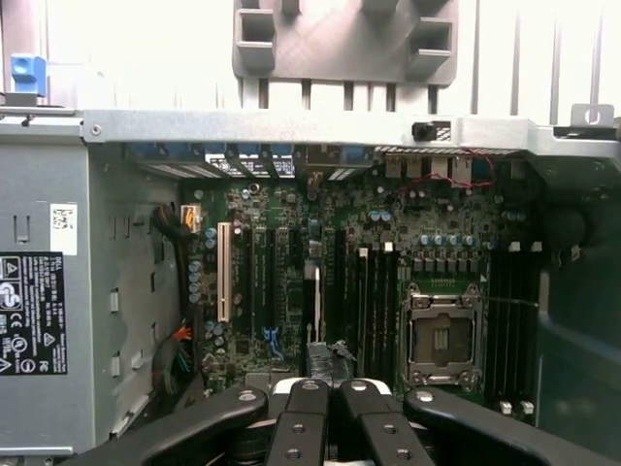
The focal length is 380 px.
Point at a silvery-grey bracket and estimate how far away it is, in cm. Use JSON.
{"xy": [587, 116], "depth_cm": 21.0}
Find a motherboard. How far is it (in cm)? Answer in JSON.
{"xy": [370, 264], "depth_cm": 34.1}
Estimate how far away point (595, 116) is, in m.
0.210
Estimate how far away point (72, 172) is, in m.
0.191
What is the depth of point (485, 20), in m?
0.358
